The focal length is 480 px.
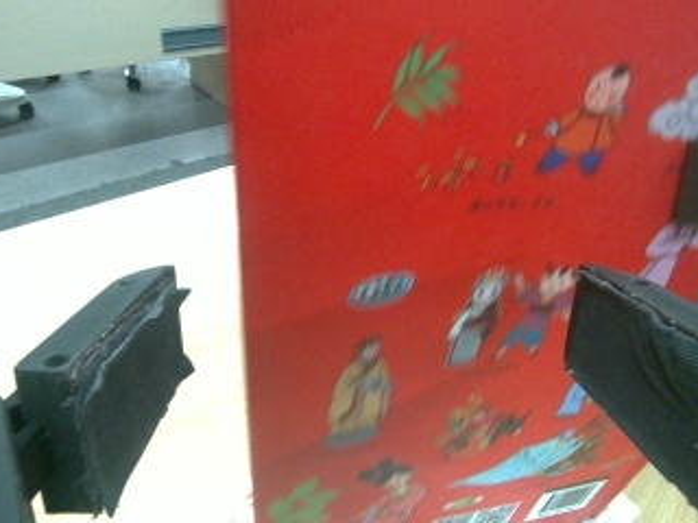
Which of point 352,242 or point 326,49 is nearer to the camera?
point 326,49

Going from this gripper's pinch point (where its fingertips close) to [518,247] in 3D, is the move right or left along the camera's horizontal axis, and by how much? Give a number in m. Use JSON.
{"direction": "right", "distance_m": 0.035}

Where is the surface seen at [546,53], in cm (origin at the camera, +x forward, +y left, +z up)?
(8.6, -3.5, 3.7)

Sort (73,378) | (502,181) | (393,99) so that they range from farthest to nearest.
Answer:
(502,181) → (393,99) → (73,378)

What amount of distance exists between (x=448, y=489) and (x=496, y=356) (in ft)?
0.212

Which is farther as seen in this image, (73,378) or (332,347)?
(332,347)

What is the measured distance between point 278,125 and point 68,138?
5.949 ft

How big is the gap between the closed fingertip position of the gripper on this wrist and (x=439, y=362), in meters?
0.029

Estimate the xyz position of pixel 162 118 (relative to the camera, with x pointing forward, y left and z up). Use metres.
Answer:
(1.776, 0.717, 0.549)

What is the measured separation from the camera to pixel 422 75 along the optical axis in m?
0.078

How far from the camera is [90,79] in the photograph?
1920 mm

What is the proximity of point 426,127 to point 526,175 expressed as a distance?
29 millimetres

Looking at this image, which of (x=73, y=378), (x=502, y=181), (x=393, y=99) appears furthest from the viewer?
(x=502, y=181)

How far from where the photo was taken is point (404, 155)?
0.280 feet

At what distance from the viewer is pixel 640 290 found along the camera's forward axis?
80mm

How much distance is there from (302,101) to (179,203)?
38.4 centimetres

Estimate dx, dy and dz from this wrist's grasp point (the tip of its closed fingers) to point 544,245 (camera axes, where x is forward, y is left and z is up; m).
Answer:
(0.000, -0.043, 0.011)

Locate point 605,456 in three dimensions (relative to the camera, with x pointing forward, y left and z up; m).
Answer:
(0.204, -0.108, -0.082)

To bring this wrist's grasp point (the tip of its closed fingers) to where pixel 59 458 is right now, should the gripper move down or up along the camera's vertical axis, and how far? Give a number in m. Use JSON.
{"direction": "down", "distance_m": 0.019}

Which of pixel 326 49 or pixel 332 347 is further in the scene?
pixel 332 347

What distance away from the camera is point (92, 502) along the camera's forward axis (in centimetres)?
6.3

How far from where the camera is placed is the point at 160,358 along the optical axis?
0.269 feet

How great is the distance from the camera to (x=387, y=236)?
0.309 feet

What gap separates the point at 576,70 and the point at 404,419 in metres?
0.094

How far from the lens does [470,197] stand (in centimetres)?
9.7

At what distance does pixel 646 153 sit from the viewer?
0.110 metres
